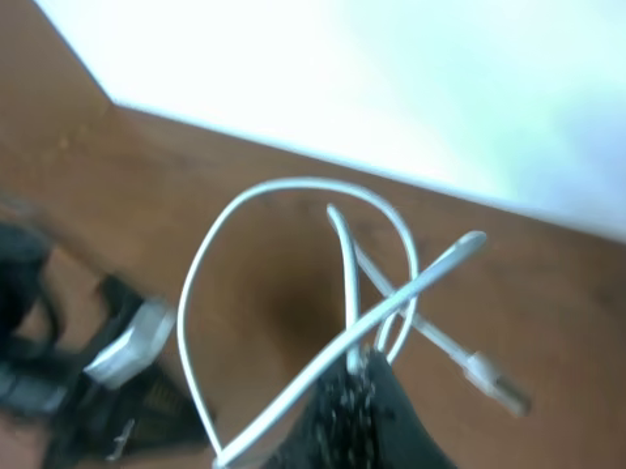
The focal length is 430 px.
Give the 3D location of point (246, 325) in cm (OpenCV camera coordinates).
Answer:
(-9.2, 12.7, 59.9)

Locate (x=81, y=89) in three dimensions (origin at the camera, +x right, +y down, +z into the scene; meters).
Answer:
(-0.501, -0.315, 0.955)

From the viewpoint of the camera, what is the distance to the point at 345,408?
0.222 feet

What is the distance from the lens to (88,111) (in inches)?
38.73

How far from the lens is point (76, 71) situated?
93.3 cm

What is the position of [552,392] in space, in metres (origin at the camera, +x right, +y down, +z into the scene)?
(0.266, 0.176, 0.451)

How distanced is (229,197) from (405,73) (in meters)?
0.369

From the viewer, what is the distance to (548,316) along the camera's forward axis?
1.621 feet

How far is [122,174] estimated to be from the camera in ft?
2.783

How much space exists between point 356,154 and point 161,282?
37.0 cm

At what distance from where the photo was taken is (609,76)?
0.384 meters

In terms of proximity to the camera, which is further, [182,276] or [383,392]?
[182,276]

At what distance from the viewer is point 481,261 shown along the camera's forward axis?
0.555 metres

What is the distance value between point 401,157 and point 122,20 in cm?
52.1

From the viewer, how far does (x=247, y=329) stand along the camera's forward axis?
59.6 cm

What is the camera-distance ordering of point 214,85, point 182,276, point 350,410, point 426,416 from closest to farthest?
point 350,410 < point 426,416 < point 182,276 < point 214,85

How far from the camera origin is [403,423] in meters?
0.063

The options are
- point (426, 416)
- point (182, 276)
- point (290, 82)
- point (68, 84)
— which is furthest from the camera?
point (68, 84)

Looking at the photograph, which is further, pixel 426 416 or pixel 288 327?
pixel 288 327

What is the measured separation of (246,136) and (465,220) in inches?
17.35

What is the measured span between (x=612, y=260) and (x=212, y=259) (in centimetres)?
56.2

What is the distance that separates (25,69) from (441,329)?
90.9 cm

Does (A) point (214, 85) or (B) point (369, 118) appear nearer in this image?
(B) point (369, 118)
